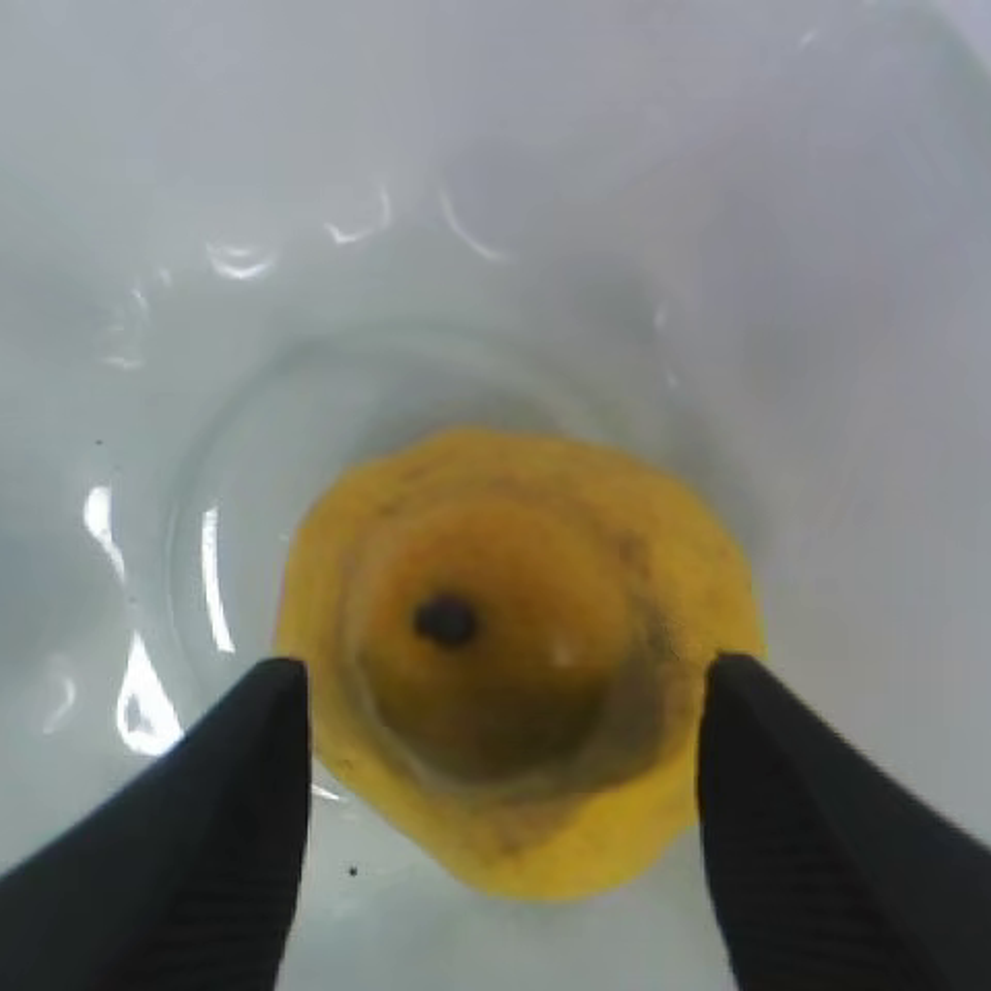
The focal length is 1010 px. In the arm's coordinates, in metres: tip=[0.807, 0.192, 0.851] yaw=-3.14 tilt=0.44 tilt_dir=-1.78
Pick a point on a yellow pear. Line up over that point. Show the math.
Yellow pear: pixel (513, 608)
Where the gripper would land: (508, 729)
Error right in the image ≈ 0.000 m
Error up in the image ≈ 0.014 m
Image right, in the arm's axes = (cos(yaw), sin(yaw)) = (cos(-3.14), sin(-3.14)) = (-1.000, -0.002)
Image up, in the arm's axes = (-sin(yaw), cos(yaw)) = (0.002, -1.000)
Move = error right · image right + error up · image up = 0.000 · (-1.000, -0.002) + 0.014 · (0.002, -1.000) = (0.000, -0.014) m
Target = tip + move = (0.807, 0.192) + (0.000, -0.014) = (0.807, 0.178) m
Distance to move = √(0.000² + (-0.014)²) = 0.014 m
Lined up already (within 0.02 m)? 0.014 < 0.02, so yes
